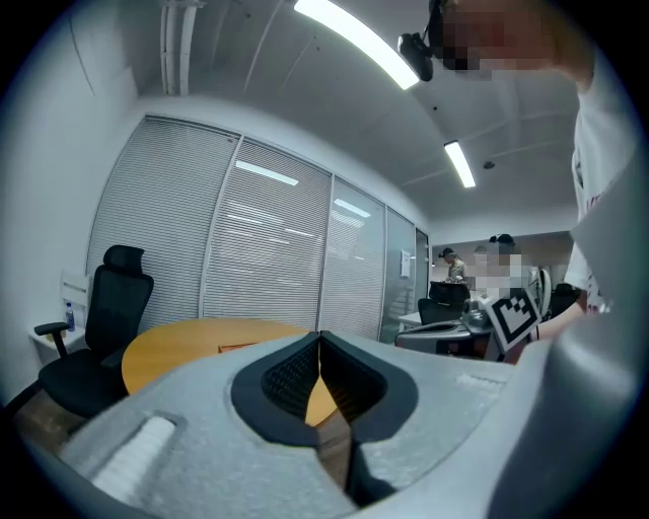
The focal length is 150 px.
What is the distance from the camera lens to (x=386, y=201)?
2381 millimetres

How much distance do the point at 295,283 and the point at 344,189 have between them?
4.319 ft

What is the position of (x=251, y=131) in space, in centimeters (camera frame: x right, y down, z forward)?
(-73.8, -129.9, 122.8)

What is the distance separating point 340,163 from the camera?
1859mm

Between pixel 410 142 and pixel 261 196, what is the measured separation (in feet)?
8.79

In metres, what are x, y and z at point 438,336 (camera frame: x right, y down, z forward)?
(0.144, 0.100, 0.153)

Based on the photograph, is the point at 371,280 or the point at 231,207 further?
the point at 371,280

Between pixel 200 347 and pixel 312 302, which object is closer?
pixel 200 347

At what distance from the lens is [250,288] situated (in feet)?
3.93

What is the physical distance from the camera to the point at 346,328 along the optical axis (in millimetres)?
1713

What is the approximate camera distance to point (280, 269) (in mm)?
1351

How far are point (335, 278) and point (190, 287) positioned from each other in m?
1.36

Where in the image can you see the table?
(173, 345)

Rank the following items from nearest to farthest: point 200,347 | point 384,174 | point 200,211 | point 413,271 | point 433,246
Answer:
point 200,347, point 200,211, point 384,174, point 413,271, point 433,246

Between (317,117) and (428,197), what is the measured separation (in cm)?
331.4

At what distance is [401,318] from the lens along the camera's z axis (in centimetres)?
148.3

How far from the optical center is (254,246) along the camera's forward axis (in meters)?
1.24

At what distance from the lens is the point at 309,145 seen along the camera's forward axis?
1614 millimetres
